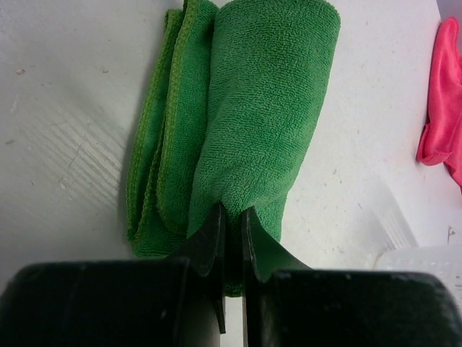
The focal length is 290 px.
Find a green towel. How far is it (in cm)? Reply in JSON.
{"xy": [229, 136], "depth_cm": 13.4}
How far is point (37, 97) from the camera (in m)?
0.129
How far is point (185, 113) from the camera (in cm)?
15.5
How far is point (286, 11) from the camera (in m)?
0.136
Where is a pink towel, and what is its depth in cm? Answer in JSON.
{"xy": [440, 146], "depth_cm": 42.2}
